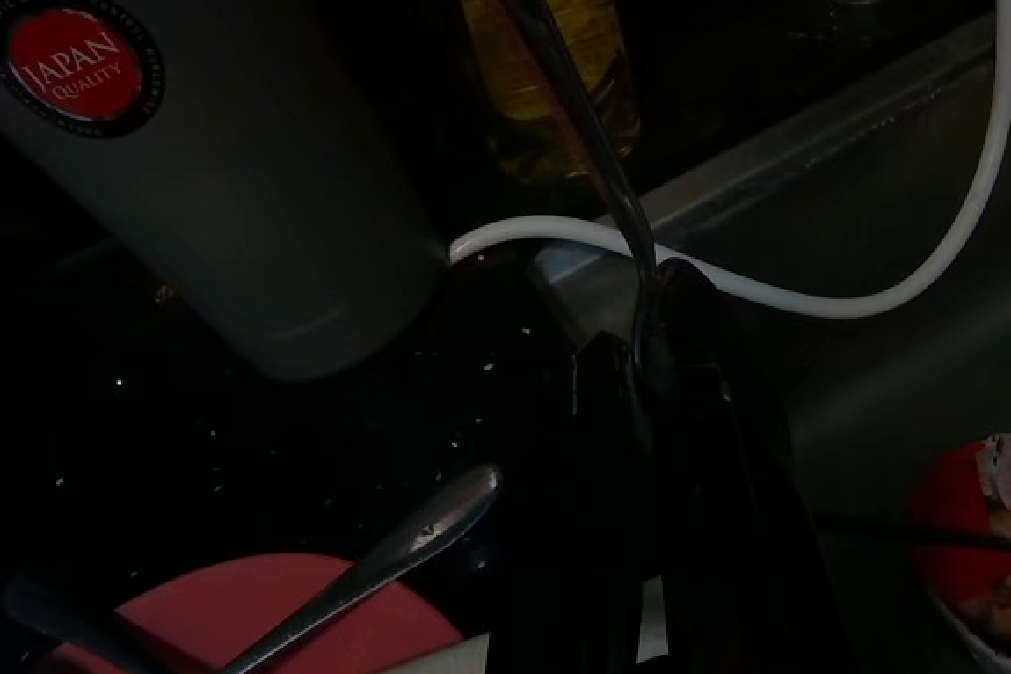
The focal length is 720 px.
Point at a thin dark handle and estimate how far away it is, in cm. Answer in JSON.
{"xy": [526, 30], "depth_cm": 6.6}
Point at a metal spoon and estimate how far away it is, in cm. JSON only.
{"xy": [378, 555], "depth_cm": 22.2}
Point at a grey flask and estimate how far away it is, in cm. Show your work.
Pixel: (210, 99)
Endpoints: (45, 170), (317, 24)
Apparent span = sqrt((317 - 45)**2 + (170 - 24)**2) = 309 px
Physical span ~ 10.8 cm
Distance from the camera = focal length * physical span / apparent span = 720 * 10.8 / 309 = 25.2 cm
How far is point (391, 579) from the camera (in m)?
0.212
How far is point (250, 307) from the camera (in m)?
0.300
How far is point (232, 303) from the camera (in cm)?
30.0
